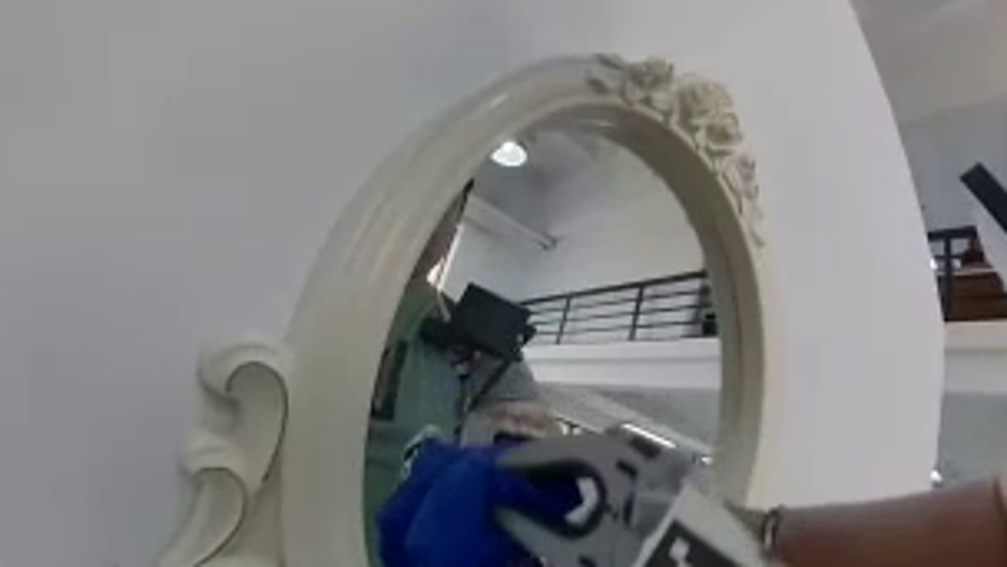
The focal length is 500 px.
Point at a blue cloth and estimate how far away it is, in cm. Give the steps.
Position in the image: (435, 532)
Edges: (401, 488), (527, 562)
Span in the image = sqrt((527 - 401)**2 + (562 - 488)**2) = 146 px
Physical span ~ 10.4 cm
Depth = focal length * physical span / span in the image = 500 * 10.4 / 146 = 35.6 cm
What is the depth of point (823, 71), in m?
0.852
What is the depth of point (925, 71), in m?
3.557
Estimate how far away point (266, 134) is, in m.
0.282
